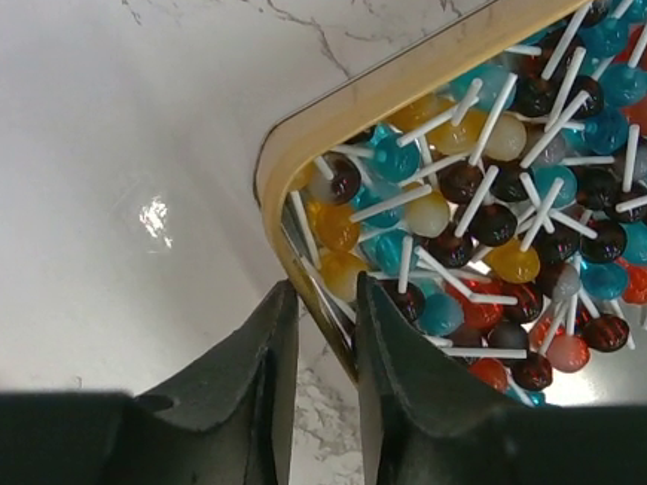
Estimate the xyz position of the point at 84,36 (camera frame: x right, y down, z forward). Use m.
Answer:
(-0.067, -0.057, 0.160)

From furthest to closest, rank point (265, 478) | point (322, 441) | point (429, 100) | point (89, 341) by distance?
1. point (322, 441)
2. point (89, 341)
3. point (429, 100)
4. point (265, 478)

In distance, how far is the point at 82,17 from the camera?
6.24 inches

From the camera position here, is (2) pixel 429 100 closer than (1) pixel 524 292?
Yes

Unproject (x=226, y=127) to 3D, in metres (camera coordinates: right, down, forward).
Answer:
(-0.029, -0.035, 0.174)

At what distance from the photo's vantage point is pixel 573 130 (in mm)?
179

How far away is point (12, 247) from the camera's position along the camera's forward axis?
17.4cm

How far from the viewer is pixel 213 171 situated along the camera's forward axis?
177mm

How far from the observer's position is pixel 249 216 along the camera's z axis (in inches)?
7.23

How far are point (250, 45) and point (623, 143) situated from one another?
12.0 centimetres

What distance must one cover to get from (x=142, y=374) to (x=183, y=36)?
108 mm

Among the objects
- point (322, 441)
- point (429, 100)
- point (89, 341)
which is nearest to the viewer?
point (429, 100)

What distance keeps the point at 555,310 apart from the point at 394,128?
0.087 meters

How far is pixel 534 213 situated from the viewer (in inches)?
7.22

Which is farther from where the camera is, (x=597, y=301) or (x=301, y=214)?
(x=597, y=301)

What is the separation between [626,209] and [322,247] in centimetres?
9.8

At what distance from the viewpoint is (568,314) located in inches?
7.85

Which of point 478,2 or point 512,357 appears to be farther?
point 512,357

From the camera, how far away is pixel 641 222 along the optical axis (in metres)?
0.191

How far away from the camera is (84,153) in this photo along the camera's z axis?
0.170m

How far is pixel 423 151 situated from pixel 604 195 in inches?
2.46

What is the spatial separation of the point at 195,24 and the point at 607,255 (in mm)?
147

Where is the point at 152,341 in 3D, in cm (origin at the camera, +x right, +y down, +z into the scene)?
(-5.5, 3.2, 19.1)
